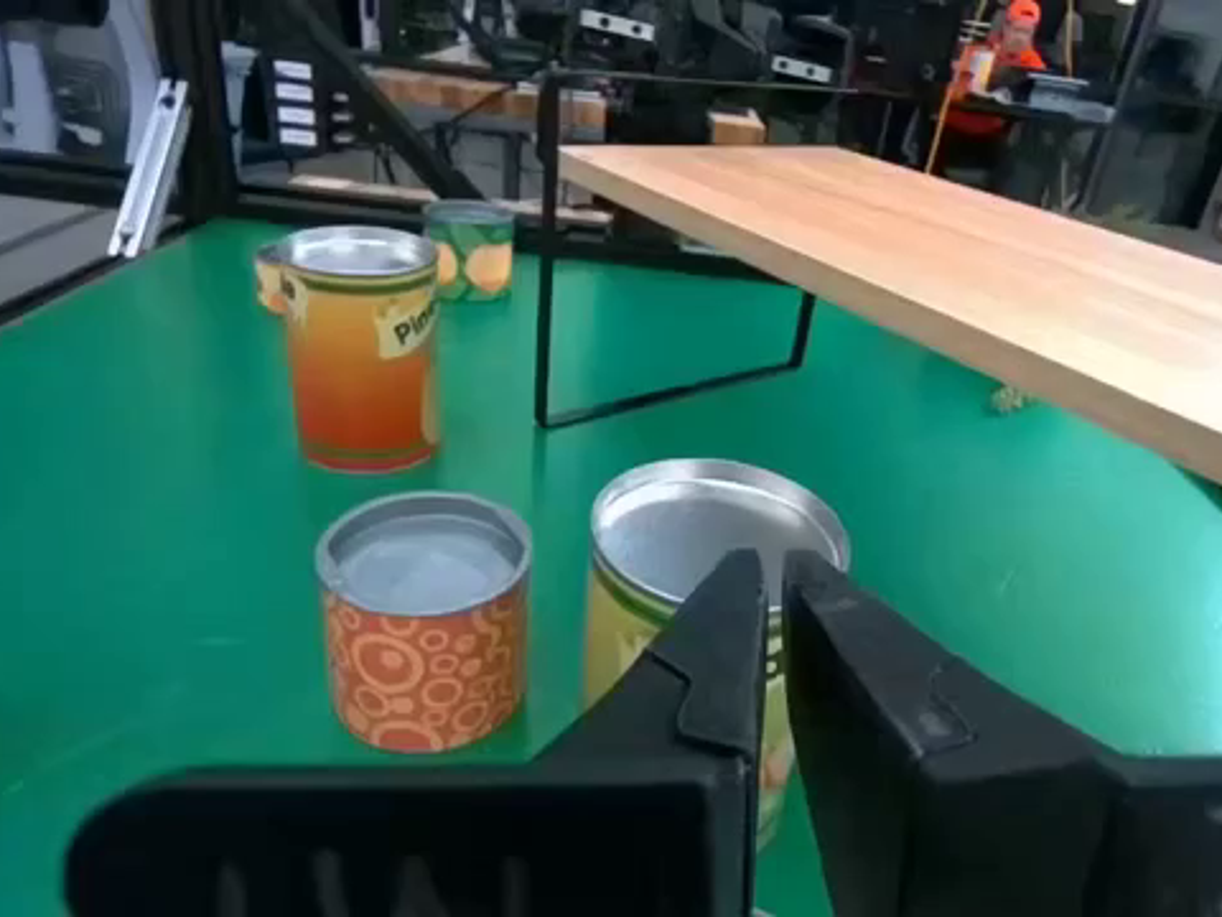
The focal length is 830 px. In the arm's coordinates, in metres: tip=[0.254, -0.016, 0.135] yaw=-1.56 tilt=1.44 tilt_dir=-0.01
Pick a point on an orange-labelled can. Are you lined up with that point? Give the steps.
Orange-labelled can: at (355, 268)
Spot straight below the gripper: below the picture
Error right in the picture ≈ -0.160 m
Error up in the picture ≈ 0.260 m
Picture right, in the arm's axes = (cos(yaw), sin(yaw)) = (cos(-1.56), sin(-1.56)) = (0.011, -1.000)
Picture up, in the arm's axes = (-sin(yaw), cos(yaw)) = (1.000, 0.011)
Move = error right × picture right + error up × picture up = -0.160 × (0.011, -1.000) + 0.260 × (1.000, 0.011) = (0.258, 0.163) m
Goal = tip + move = (0.254, -0.016) + (0.258, 0.163) = (0.512, 0.147) m
Length of the move = √(0.258² + 0.163²) = 0.305 m
Lined up (within 0.02 m)? 0.305 ≥ 0.02, so no
